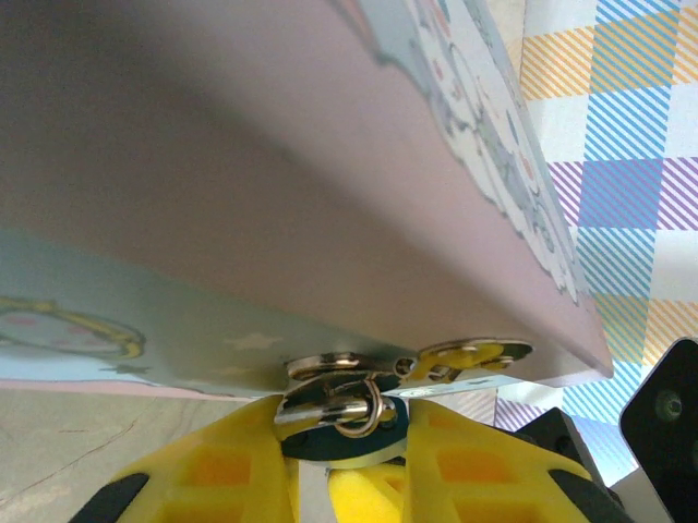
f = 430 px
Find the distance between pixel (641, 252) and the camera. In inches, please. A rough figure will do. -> approximately 21 in
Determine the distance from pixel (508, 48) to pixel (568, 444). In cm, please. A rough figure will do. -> approximately 46 cm
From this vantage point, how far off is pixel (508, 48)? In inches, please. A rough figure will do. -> approximately 19 in
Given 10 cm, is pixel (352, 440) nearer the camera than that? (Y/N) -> Y
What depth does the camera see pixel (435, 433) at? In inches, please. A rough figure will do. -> approximately 3 in
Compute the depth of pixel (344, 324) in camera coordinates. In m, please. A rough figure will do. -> approximately 0.06 m
